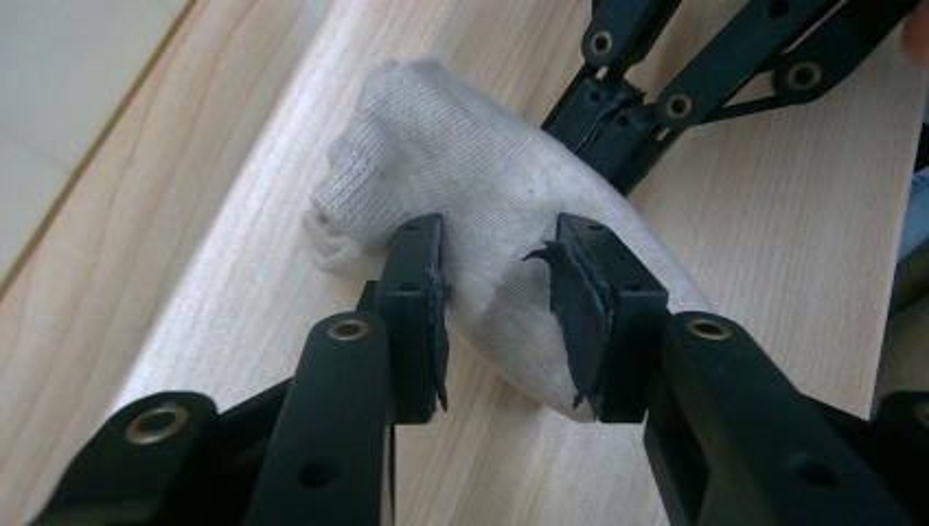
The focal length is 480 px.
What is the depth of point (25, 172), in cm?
12.2
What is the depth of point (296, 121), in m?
0.15
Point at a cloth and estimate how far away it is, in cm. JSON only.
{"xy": [434, 152], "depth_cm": 8.7}
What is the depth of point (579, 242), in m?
0.08
